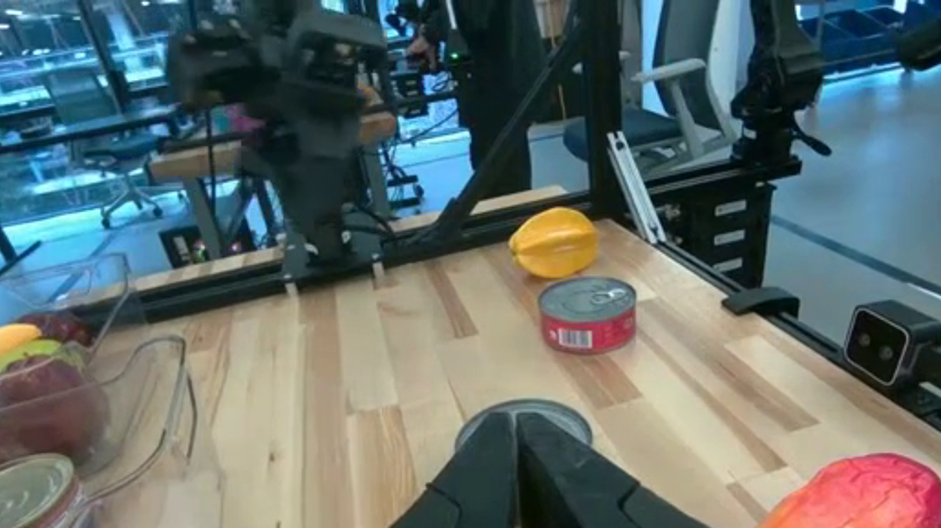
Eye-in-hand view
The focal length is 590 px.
**What's the red can at (589, 304)'s width?**
Around 77mm, I'd say.

**If I'm looking through this camera, how far away is the red can at (589, 304)?**
Maybe 507mm.

